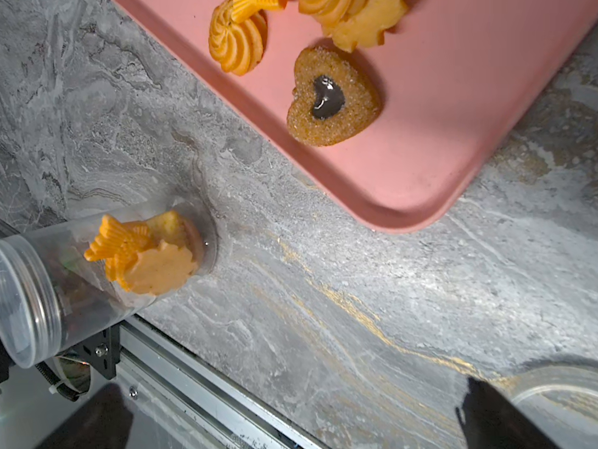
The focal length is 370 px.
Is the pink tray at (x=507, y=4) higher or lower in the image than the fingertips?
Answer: The pink tray at (x=507, y=4) is higher in the image.
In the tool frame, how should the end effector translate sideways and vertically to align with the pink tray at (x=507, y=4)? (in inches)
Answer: It's 3.3 inches to the right and 3.4 inches up in the gripper's frame.
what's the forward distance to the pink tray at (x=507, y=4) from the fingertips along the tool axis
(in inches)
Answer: 4.1 inches along the approach axis.
